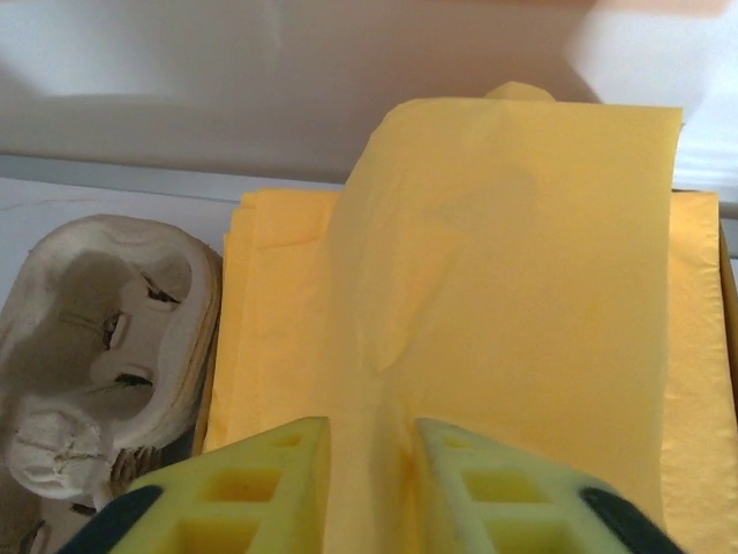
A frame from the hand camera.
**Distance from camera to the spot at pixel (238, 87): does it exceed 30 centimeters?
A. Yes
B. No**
B

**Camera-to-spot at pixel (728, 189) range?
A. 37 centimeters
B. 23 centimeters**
B

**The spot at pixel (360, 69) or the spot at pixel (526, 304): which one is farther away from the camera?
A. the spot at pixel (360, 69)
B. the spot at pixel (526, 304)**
A

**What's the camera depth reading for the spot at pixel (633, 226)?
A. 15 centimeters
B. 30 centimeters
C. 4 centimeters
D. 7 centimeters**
A

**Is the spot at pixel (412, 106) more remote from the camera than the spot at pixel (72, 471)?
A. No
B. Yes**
A

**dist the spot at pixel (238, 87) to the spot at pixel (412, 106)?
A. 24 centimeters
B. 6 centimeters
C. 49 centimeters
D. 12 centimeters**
D

